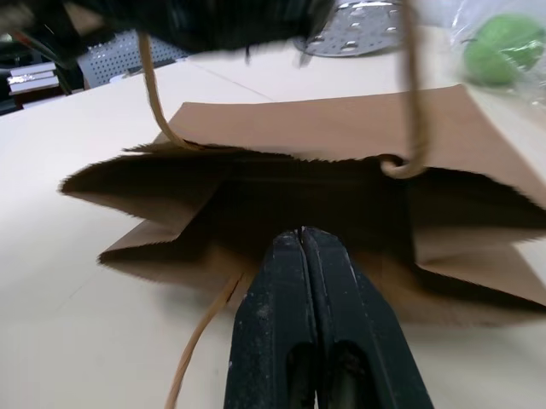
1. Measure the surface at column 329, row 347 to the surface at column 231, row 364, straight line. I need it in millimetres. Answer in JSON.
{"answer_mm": 17}
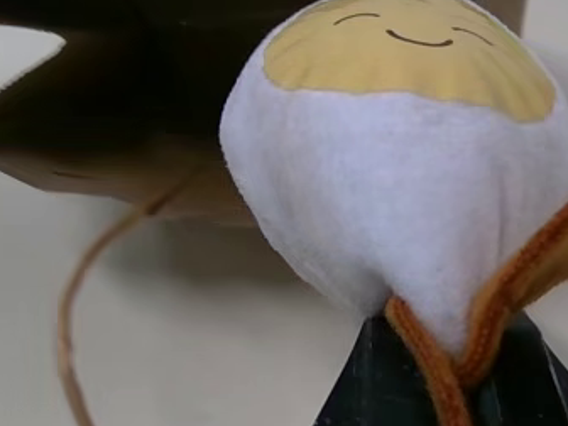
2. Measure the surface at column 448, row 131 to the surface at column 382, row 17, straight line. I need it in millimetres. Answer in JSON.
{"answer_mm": 36}
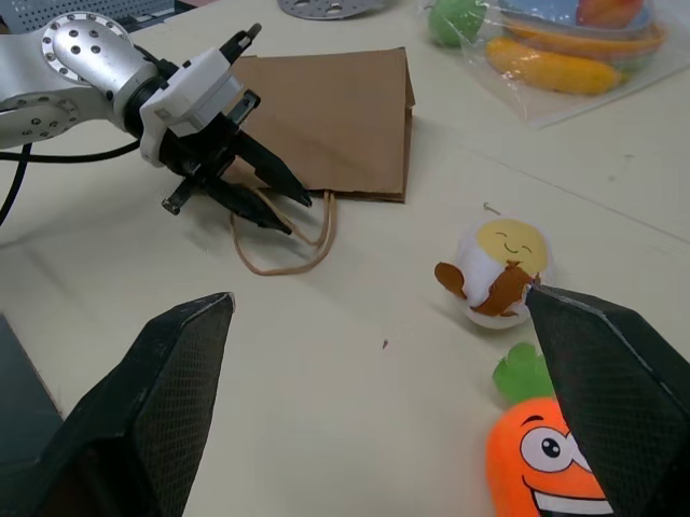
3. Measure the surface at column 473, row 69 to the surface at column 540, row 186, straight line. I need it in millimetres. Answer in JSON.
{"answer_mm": 221}
